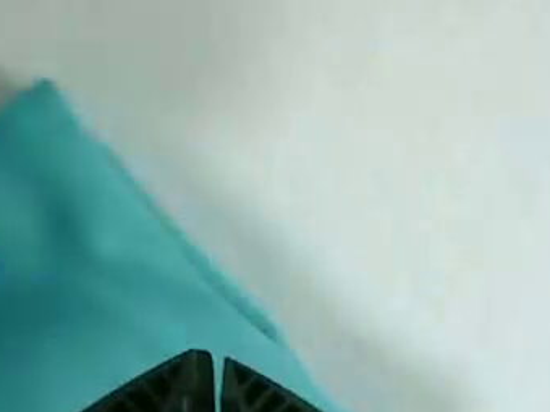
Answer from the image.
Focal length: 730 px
[request] how far is it the spot at [379, 184] to the spot at [410, 42]
(in centimeters) A rough figure will do.
[reply] around 3 cm
[request] From this vantage point, how far off is the spot at [355, 361] in centimeters? A rough figure will do.
[reply] around 18 cm
[request] If I'm looking through this camera, how far away is the spot at [291, 94] in centimeters? A rough figure will do.
[reply] around 17 cm
[request] Using depth, how far is the spot at [549, 294] from the spot at [291, 94] in centimeters? A rough figure will do.
[reply] around 8 cm
[request] How far away does the spot at [542, 91] sit from the point where this was shot in centimeters? A rough figure will do.
[reply] around 17 cm
[request] Say the depth of the spot at [545, 10]. (in centimeters) A rough figure will do.
[reply] around 17 cm
[request] Along the viewing direction, how far away is the spot at [549, 294] in centimeters? A rough figure will do.
[reply] around 18 cm
[request] Quick one: depth of the spot at [379, 184] in centimeters? A rough figure will do.
[reply] around 17 cm
